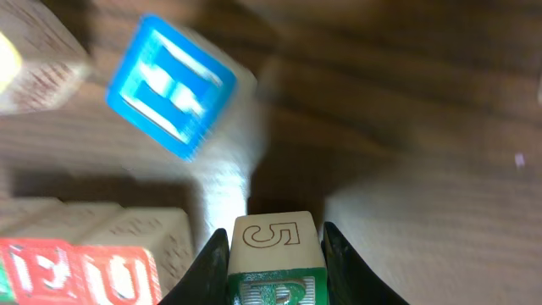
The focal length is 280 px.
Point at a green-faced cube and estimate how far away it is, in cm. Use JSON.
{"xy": [277, 272], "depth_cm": 7.9}
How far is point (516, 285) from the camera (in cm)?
11.0
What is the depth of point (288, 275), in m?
0.079
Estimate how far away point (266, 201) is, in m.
0.116
